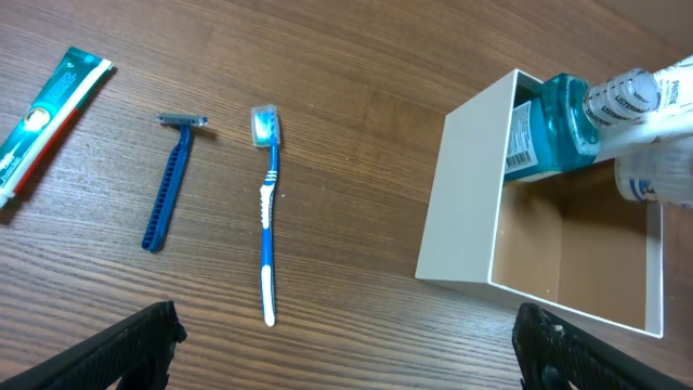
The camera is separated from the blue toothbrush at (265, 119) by 0.31 meters.
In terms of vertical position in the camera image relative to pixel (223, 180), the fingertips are further down.
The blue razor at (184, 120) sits 0.25 meters from the gripper's fingertips.
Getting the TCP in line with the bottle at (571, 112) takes 0.17 meters to the right and 0.01 meters up.
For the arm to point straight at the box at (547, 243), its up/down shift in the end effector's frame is 0.15 meters down.
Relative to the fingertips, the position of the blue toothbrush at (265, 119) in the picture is higher.
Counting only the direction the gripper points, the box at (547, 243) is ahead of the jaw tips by 0.27 meters.
